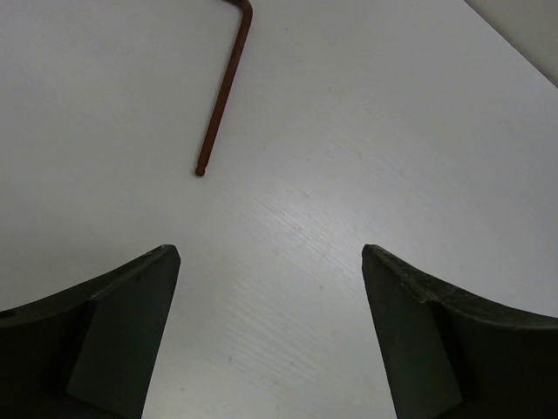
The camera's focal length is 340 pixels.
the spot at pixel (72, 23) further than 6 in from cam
yep
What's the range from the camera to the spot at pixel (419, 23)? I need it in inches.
The camera is 13.2 in from the spot at pixel (419, 23).
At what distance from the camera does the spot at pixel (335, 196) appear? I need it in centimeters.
I'd estimate 29.8 cm.
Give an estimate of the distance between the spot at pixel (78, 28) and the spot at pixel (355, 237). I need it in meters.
Looks like 0.273 m.
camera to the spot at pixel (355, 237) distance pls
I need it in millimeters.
301 mm, roughly.
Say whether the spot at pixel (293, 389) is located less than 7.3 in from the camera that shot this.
nope
